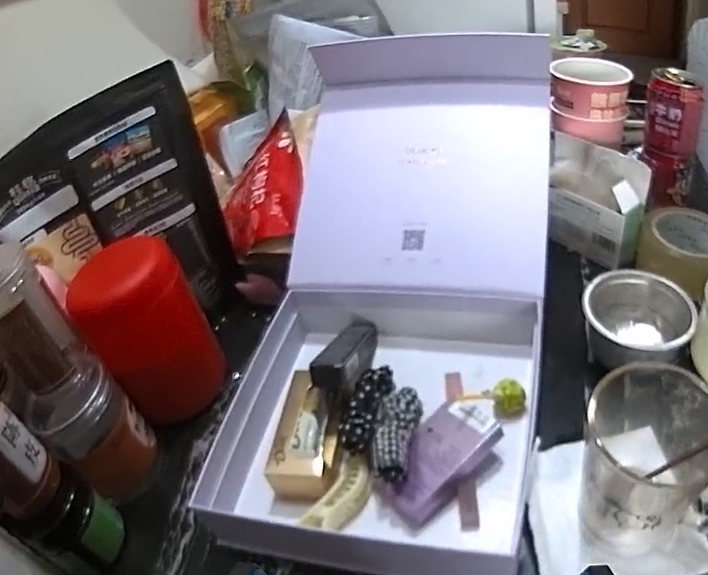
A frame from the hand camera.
Please compare the open lilac box seen at (247, 460) and the point at (237, 274) and say which is nearer to the camera. Tell me briefly. Should be the open lilac box seen at (247, 460).
Let me know the depth of the purple card box seen at (444, 464). Tell me briefly. Maybe 354mm.
Estimate the camera's range to the steel cup seen at (636, 326). Tell me briefly. I'd estimate 442mm.
